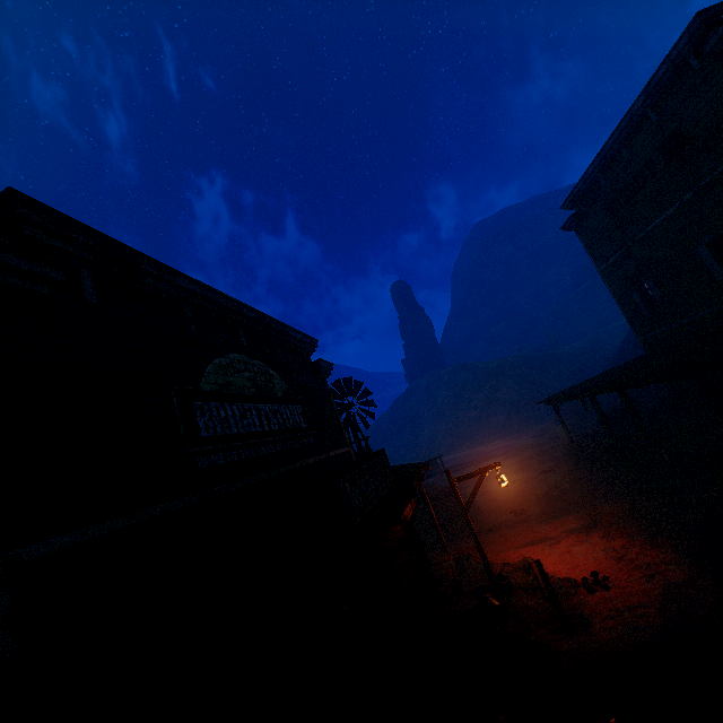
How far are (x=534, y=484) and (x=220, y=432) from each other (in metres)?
18.0

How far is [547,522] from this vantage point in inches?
524

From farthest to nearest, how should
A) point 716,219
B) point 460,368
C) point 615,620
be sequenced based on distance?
point 460,368 > point 716,219 > point 615,620

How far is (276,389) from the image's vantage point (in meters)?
9.05

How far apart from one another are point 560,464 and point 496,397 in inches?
1278

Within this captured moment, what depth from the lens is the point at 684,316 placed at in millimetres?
15008

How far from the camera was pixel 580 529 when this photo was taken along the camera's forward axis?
11766 millimetres

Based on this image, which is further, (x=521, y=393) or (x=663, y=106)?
(x=521, y=393)

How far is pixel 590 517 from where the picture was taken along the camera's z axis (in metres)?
12.3

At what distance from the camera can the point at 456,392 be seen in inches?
2371

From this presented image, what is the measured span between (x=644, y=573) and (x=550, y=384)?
151 feet

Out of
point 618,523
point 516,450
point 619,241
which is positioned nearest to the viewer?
point 618,523

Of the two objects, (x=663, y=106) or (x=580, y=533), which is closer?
(x=580, y=533)

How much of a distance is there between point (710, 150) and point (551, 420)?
31.0 metres

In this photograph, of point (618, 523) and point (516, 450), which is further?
point (516, 450)

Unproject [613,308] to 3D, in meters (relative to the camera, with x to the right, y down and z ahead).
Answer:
(46.18, -9.61, 66.12)

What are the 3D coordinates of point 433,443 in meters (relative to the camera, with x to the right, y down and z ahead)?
(11.22, 12.81, 56.53)

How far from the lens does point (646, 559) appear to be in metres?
8.78

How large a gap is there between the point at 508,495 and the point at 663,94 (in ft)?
57.8

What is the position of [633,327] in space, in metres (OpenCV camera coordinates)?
(13.50, -1.71, 17.97)

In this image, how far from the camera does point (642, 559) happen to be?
8836 millimetres

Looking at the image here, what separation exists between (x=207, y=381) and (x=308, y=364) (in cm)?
556

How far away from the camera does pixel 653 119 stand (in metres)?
13.0
